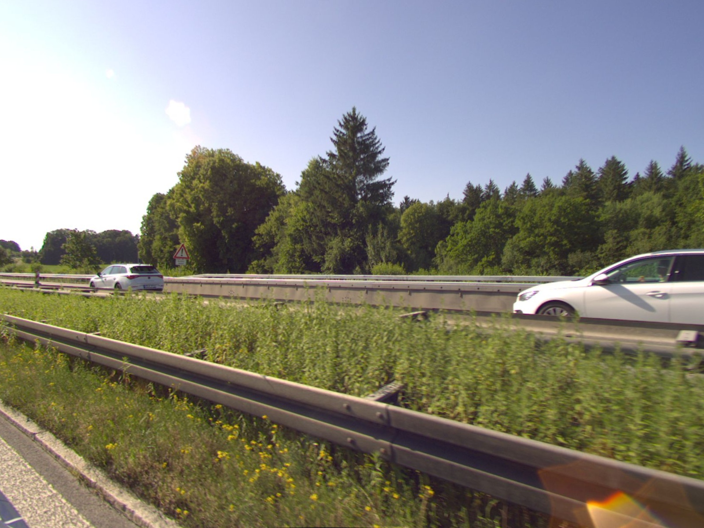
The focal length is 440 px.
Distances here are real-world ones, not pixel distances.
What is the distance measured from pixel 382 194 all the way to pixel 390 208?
2.64 metres

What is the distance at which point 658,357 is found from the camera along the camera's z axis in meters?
2.30

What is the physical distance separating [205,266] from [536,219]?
5415cm

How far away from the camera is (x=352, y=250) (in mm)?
38738

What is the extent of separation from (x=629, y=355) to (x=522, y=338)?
20.3 inches

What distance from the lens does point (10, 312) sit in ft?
23.7

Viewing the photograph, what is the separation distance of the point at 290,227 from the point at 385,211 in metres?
13.2

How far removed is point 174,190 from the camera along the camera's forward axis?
217ft

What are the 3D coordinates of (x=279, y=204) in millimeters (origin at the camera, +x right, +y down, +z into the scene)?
(-10999, -8631, 65390)

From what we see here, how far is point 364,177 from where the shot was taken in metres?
41.4

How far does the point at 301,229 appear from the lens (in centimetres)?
4305

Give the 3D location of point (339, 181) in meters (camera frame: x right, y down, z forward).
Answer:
(-1.21, -7.11, 38.87)

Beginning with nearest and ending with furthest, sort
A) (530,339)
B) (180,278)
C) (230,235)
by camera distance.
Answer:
1. (530,339)
2. (180,278)
3. (230,235)

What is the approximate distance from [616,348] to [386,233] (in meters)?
33.4

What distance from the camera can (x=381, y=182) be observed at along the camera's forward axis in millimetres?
42527

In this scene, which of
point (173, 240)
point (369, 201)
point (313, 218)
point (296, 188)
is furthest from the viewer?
point (173, 240)

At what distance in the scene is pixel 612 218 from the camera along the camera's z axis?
74.4 metres

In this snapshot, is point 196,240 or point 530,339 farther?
point 196,240

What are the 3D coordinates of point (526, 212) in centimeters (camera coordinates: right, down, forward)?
(2963, -859, 7667)

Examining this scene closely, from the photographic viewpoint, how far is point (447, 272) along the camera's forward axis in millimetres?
19917

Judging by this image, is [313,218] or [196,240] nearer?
[313,218]

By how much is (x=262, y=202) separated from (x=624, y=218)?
191ft

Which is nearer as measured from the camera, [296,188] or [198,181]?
[296,188]
